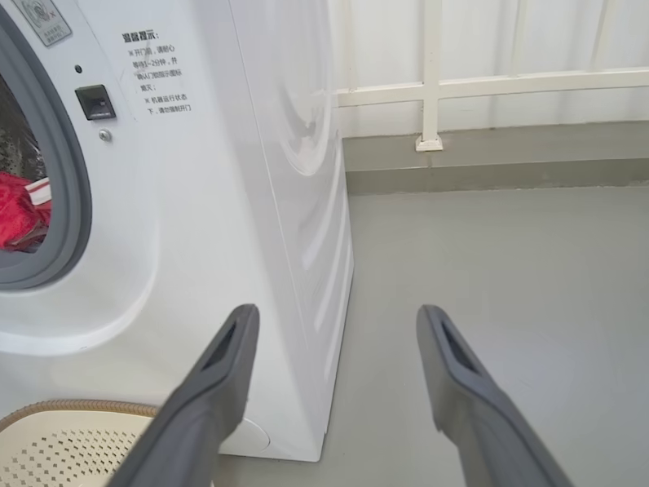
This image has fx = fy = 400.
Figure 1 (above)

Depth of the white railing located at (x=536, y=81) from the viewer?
Close to 41.5 in.
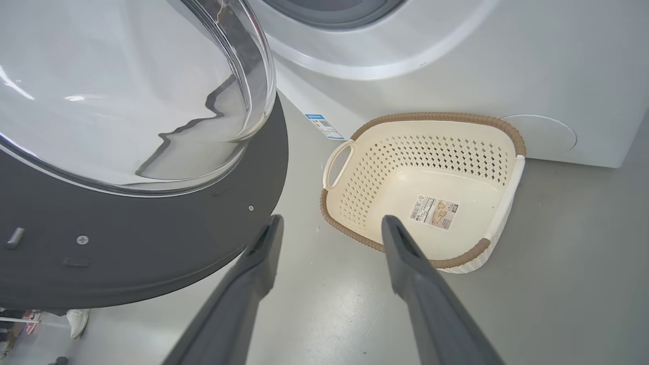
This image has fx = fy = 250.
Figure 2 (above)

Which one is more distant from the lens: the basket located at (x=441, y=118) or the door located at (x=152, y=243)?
I think the basket.
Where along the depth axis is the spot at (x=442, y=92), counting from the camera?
13.6 in from the camera.
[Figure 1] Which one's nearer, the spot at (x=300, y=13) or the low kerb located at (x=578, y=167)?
The spot at (x=300, y=13).
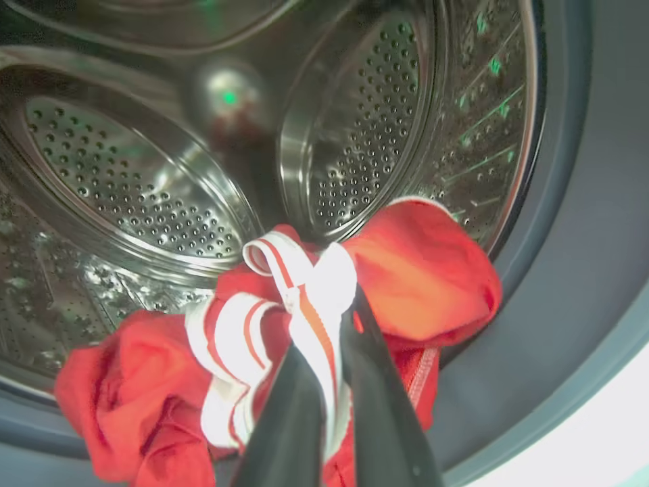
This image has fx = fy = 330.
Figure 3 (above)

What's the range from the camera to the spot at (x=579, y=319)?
The depth is 6.4 in.
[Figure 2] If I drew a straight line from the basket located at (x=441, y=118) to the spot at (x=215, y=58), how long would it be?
I'd say 12.8 in.
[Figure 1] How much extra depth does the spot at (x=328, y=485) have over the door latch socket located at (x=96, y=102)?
Something like 7.8 in.
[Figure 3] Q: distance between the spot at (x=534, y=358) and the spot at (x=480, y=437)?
Best guess: 2.1 in.
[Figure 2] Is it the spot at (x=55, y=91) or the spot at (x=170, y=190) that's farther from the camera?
The spot at (x=170, y=190) is the farther one.
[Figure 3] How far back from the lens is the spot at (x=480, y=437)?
Somewhere near 6.8 in.
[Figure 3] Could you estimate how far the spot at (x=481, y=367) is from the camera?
That's 7.7 in.
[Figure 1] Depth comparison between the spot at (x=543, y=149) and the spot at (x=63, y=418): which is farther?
The spot at (x=543, y=149), by depth.
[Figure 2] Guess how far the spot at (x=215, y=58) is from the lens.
Roughly 9.1 in from the viewpoint.
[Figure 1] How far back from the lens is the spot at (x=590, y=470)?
Maybe 17.5 in.
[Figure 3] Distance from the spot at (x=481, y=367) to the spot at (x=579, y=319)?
I get 2.4 in.
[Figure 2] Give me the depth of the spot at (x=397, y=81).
Depth: 14.6 in.
